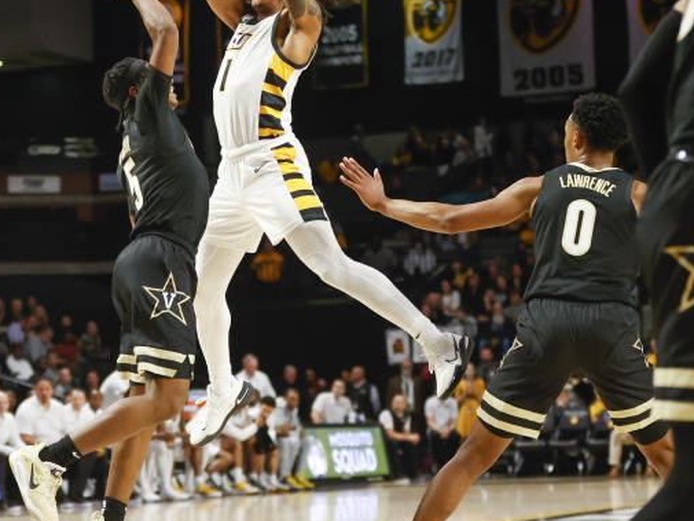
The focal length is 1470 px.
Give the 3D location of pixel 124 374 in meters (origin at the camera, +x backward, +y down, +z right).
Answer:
(-6.50, 0.51, -0.99)

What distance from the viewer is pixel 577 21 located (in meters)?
25.6

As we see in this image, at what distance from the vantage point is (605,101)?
591 cm

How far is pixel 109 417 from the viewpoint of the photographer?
20.8 ft

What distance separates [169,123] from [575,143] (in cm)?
173

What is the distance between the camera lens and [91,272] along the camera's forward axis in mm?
29897

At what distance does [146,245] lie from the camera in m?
6.39

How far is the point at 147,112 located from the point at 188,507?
9833mm

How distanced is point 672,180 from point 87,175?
93.4ft

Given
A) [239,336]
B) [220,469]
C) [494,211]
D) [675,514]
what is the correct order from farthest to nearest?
[239,336] → [220,469] → [494,211] → [675,514]

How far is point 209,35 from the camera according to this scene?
2872 cm

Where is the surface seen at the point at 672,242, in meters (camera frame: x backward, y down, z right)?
(-3.12, -0.04, 0.67)

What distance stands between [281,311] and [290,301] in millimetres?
297

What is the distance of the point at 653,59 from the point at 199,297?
407cm

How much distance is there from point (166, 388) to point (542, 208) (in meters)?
1.79

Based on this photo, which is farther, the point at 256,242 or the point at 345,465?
the point at 345,465

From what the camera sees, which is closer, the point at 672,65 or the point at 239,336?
the point at 672,65

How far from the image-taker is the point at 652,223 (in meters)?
3.20

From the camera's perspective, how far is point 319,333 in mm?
27507

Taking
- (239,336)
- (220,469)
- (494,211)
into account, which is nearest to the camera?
(494,211)

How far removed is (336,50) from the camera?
2718cm

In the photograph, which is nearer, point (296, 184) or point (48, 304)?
point (296, 184)

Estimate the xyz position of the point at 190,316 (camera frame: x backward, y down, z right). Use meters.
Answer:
(-6.43, 0.25, -0.69)
